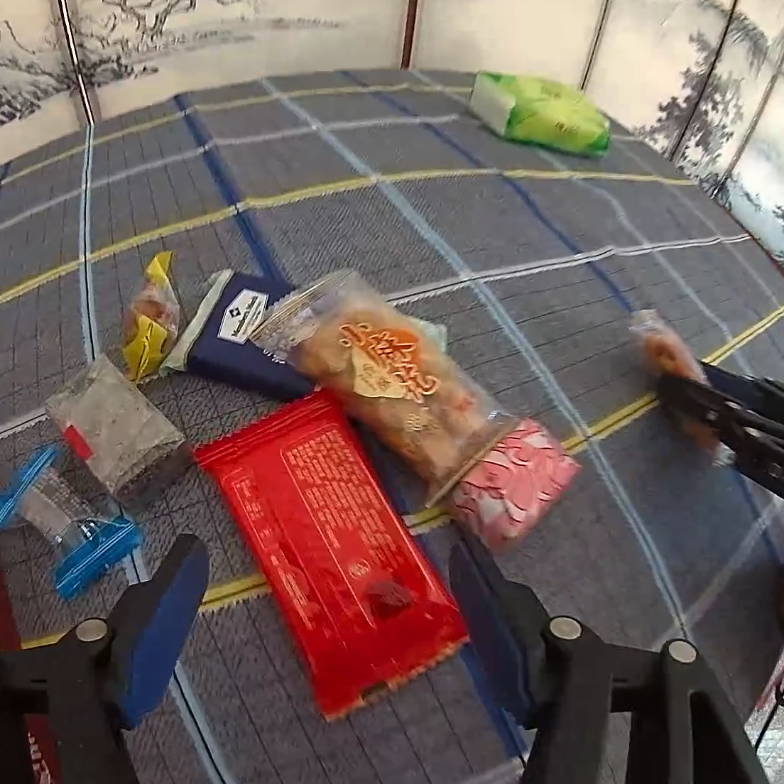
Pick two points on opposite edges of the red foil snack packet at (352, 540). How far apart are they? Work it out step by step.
Real span ≈ 5.0 cm
Opposite edges: (269, 582), (399, 517)
Apparent span = sqrt((399 - 269)^2 + (582 - 517)^2) = 145 px
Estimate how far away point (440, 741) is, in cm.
12.7
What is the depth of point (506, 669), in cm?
7.0
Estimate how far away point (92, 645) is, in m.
0.067
